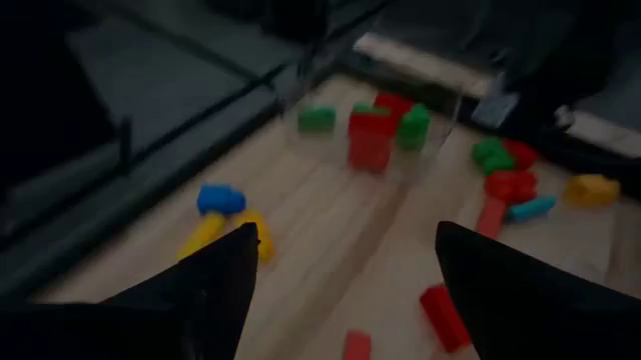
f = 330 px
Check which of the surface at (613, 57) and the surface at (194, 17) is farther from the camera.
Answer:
The surface at (194, 17)
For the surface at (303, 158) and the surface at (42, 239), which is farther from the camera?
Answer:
The surface at (42, 239)
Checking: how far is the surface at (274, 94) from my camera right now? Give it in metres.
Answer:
2.04 meters
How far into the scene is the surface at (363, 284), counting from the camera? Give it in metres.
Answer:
0.38 meters
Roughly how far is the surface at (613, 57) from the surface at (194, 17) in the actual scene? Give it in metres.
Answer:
2.97 meters
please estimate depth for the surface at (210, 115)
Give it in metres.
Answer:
1.89 meters
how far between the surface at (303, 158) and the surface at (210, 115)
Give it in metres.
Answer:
1.55 meters
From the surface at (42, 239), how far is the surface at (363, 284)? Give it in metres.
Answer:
1.53 meters
